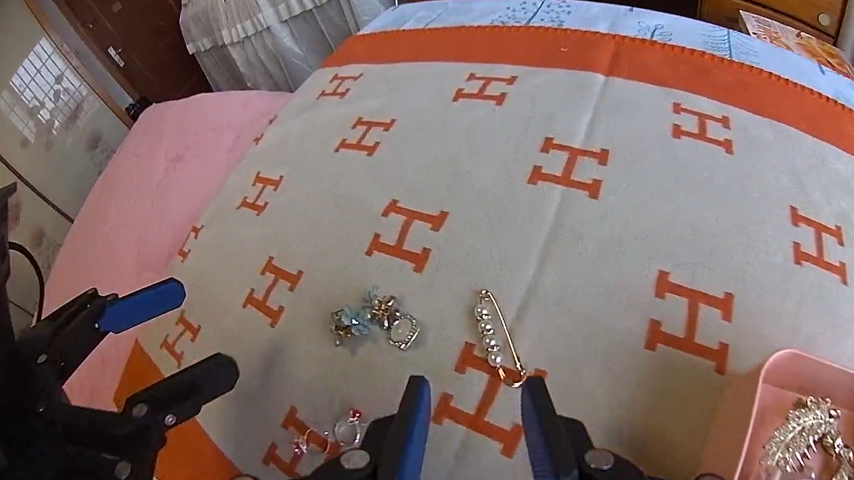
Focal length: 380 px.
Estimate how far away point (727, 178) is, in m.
0.195
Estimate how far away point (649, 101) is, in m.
0.237
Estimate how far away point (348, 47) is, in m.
0.389
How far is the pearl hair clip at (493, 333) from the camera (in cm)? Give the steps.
True size ≈ 5.1 cm
Edge pixels: (478, 297), (515, 387)
Size in pixels = sqrt((515 - 478)^2 + (387 - 297)^2) = 97 px
Depth = focal length * true size / size in pixels = 380 * 5.1 / 97 = 20.0 cm
